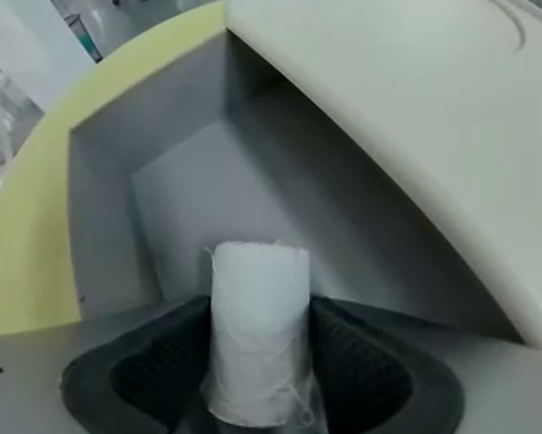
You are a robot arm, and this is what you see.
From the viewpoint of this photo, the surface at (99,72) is 23.5 cm away.
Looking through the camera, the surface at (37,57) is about 58.0 cm away.
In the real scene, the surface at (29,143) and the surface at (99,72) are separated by 12.0 cm, point to point.
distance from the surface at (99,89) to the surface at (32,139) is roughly 10.5 cm
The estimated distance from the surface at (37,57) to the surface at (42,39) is 7.5 cm.
